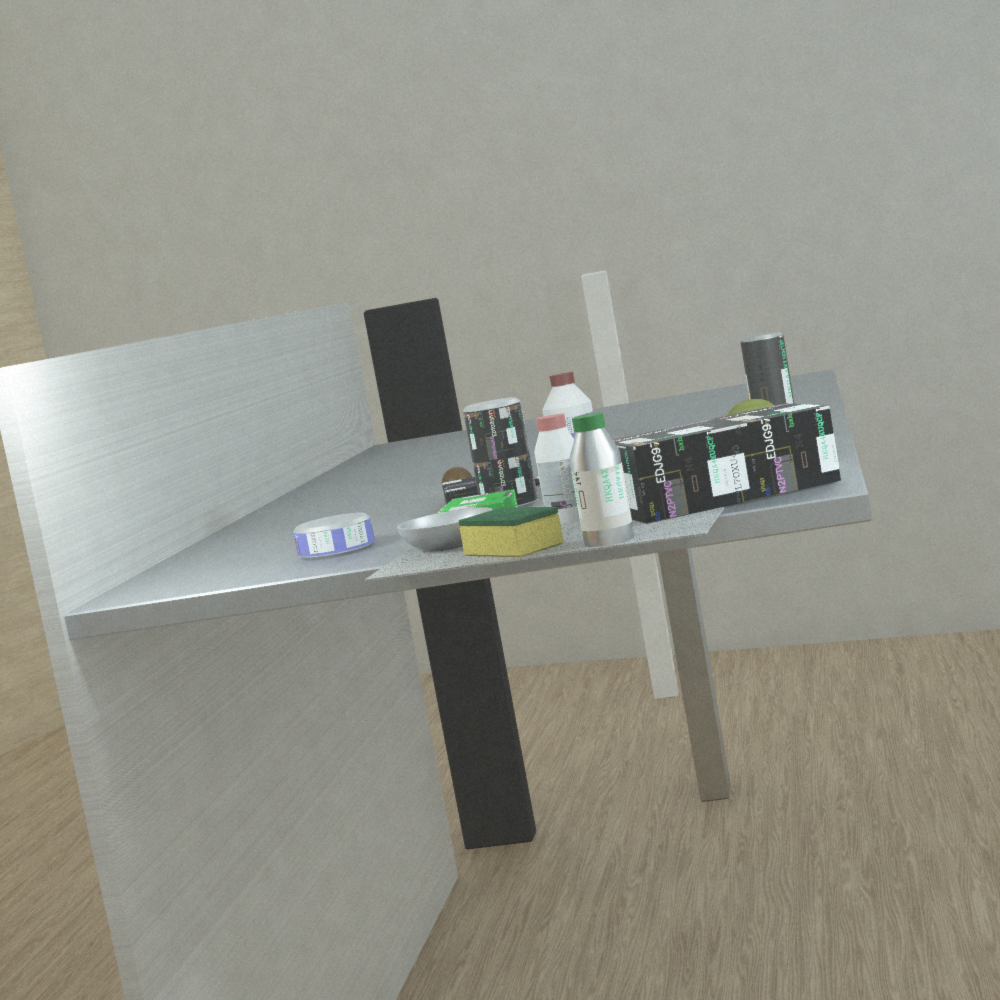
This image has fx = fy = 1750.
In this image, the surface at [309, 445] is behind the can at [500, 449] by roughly 0.81 meters.
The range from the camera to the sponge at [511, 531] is 1.64 meters.
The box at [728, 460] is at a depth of 1.72 meters.
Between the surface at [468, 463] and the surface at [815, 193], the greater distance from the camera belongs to the surface at [815, 193].
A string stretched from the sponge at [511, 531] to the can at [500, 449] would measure 0.33 meters.
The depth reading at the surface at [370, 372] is 4.93 meters.
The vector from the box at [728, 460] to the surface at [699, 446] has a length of 0.03 meters.
